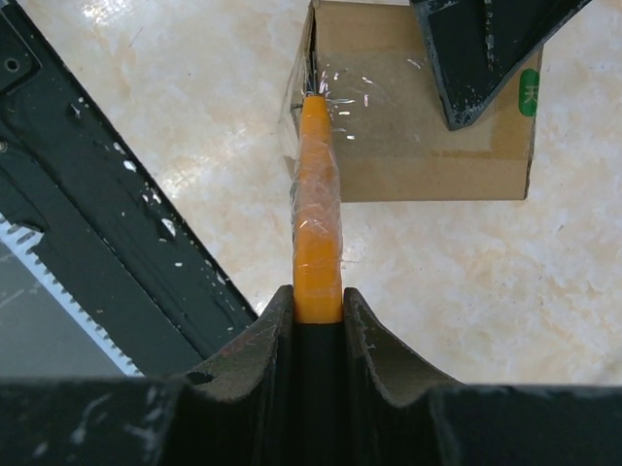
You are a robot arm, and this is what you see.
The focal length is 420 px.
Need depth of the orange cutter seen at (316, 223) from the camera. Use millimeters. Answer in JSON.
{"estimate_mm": 137}
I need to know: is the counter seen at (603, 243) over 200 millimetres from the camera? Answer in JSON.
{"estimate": true}
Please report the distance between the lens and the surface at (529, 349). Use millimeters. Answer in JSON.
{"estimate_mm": 444}
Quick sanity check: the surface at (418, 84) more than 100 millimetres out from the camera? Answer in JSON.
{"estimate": true}
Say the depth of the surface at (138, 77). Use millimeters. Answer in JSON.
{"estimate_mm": 357}
